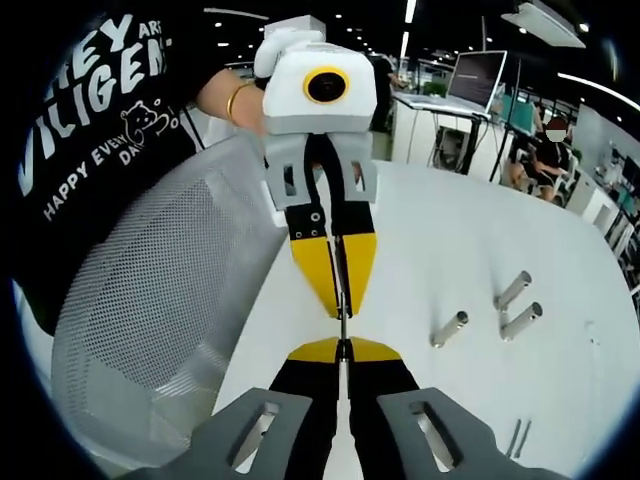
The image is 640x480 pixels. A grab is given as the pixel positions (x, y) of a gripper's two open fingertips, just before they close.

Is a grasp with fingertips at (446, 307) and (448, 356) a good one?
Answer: Yes

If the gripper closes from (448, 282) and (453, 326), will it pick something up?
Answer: No

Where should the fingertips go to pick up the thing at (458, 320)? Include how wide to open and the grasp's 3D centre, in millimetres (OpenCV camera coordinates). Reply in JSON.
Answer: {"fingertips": [[440, 303], [457, 359]], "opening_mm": 62, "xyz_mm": [111, 83, 169]}

